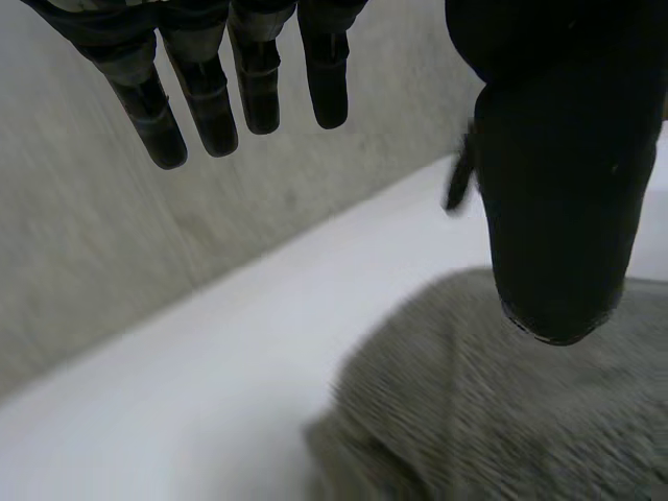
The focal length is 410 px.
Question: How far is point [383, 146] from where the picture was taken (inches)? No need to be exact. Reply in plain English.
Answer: Measured from the camera, point [383, 146] is 34 inches away.

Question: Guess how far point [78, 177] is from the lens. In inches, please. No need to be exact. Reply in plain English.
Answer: The camera's distance to point [78, 177] comes out to 22 inches.

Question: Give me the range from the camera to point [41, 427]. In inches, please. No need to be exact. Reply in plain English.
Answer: The camera sees point [41, 427] at a depth of 17 inches.

